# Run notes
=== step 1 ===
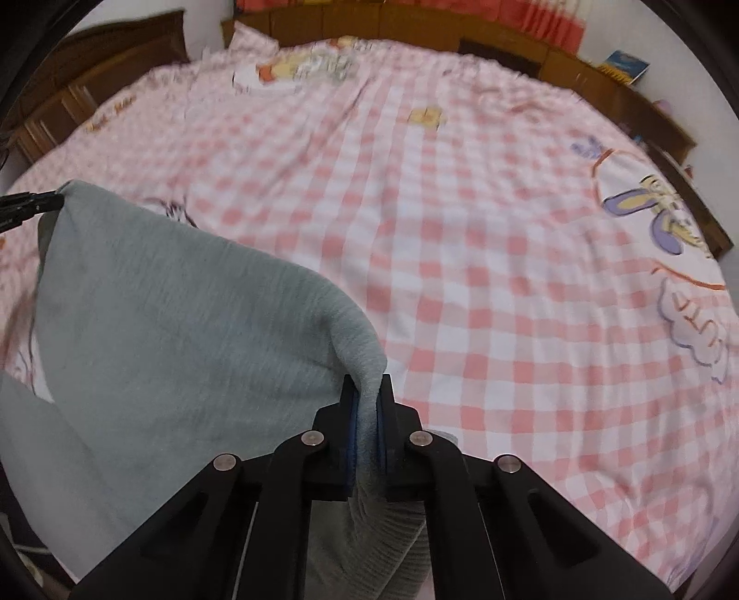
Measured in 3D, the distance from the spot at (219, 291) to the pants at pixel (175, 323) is 4 centimetres.
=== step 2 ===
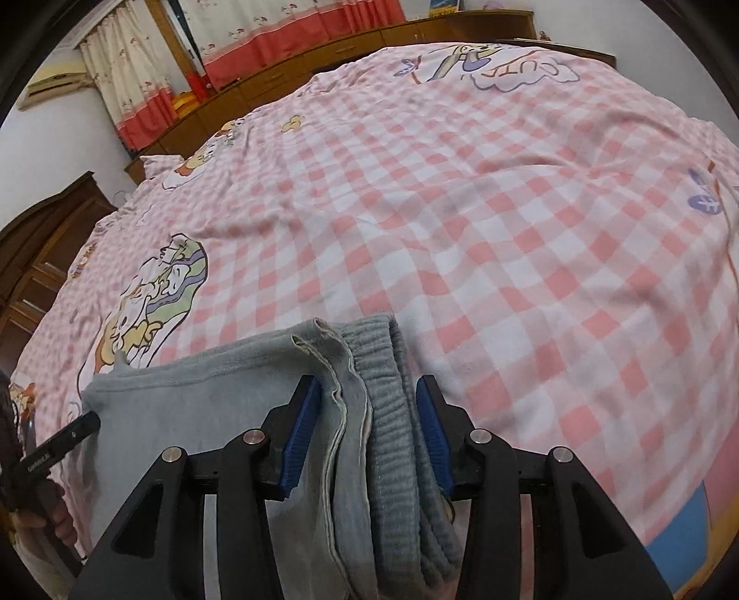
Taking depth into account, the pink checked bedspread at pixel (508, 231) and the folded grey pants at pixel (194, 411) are 22 centimetres apart.
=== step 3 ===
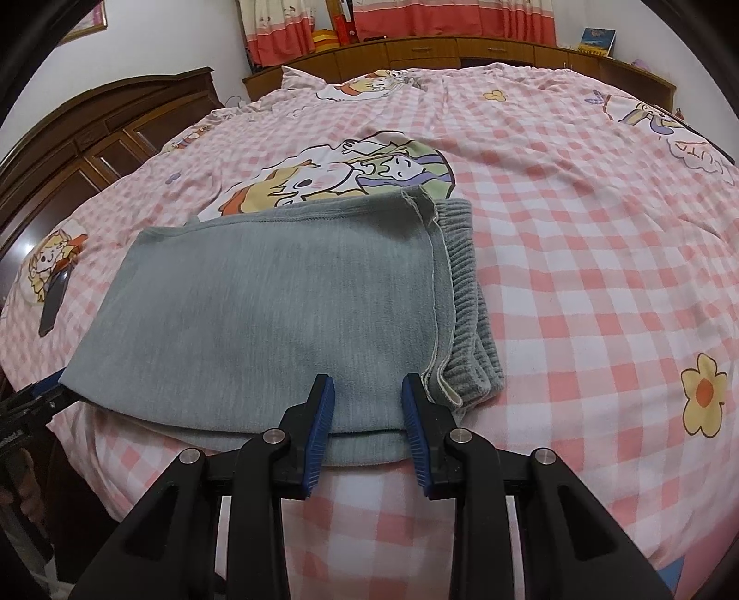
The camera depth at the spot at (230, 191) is 36 centimetres.
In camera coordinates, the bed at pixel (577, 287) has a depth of 14 centimetres.
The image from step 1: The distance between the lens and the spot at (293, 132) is 29 centimetres.
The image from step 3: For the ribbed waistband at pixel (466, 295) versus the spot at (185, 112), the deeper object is the spot at (185, 112).
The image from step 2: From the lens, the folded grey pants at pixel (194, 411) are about 13 centimetres away.
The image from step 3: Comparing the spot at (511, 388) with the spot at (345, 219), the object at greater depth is the spot at (345, 219).
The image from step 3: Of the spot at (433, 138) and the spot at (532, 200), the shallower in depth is the spot at (532, 200).
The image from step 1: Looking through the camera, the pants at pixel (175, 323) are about 15 centimetres away.
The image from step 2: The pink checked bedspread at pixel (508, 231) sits 16 centimetres from the camera.
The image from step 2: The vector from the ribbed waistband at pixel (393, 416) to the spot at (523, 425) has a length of 5 centimetres.
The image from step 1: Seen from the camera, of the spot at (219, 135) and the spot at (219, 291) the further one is the spot at (219, 135).
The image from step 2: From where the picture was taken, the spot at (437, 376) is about 11 centimetres away.
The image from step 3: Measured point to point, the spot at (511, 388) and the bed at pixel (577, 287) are 8 centimetres apart.
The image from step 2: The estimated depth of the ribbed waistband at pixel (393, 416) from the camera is 10 centimetres.
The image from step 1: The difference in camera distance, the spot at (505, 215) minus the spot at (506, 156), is -6 centimetres.
